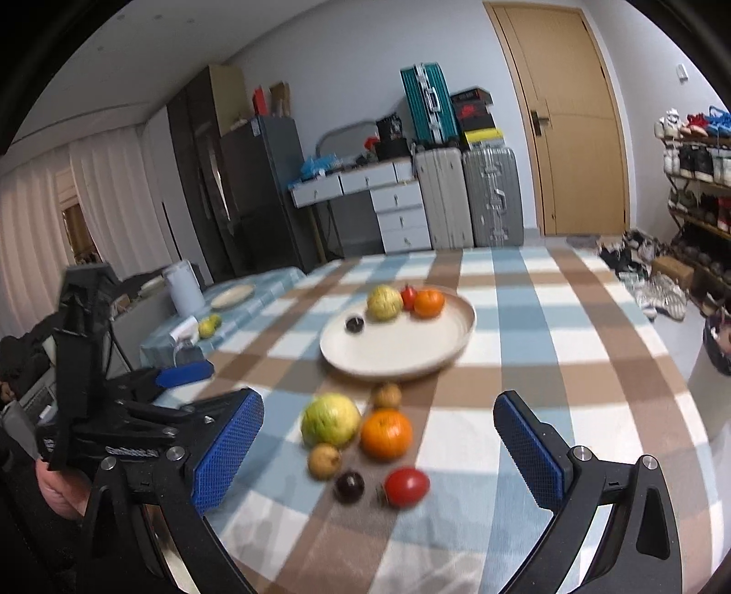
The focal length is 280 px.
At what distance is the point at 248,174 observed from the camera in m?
2.21

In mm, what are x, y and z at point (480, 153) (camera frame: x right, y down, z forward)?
(703, -1122, 1605)

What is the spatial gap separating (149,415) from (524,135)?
291.3 cm

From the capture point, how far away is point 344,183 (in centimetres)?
203.8

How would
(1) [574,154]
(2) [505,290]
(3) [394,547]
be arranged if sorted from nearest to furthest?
(3) [394,547] < (2) [505,290] < (1) [574,154]

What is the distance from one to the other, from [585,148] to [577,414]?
2.94m

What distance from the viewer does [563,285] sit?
412 millimetres

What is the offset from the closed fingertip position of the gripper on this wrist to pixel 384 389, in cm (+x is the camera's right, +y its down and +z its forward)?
(0.5, 3.6, 14.5)

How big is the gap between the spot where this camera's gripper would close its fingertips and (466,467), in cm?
13.2

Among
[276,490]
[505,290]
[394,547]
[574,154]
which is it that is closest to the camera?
[394,547]

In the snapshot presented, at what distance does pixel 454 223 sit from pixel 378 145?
85.4 cm

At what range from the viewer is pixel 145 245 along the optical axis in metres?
2.70

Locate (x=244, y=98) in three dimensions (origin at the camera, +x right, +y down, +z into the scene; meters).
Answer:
(-1.573, -2.561, 2.256)

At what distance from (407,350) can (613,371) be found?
259mm

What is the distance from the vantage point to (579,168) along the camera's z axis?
6.265ft

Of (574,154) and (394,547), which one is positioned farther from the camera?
(574,154)

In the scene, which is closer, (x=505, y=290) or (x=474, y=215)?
(x=505, y=290)

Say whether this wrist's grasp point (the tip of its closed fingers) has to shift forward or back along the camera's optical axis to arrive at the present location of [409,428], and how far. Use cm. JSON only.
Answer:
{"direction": "forward", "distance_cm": 9.4}

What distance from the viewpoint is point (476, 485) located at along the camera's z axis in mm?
181

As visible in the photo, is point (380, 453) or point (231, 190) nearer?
point (380, 453)

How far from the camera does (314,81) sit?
2.10 meters

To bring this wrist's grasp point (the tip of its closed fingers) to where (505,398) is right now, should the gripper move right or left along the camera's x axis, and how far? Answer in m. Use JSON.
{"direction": "right", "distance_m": 0.046}

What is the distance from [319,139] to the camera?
2.44 meters

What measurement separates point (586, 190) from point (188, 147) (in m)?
4.37

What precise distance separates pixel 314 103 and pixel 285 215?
4.311 ft

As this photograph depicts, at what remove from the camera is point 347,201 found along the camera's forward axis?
261.3 cm

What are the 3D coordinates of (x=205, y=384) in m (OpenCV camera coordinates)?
(-0.276, 0.109, 0.376)
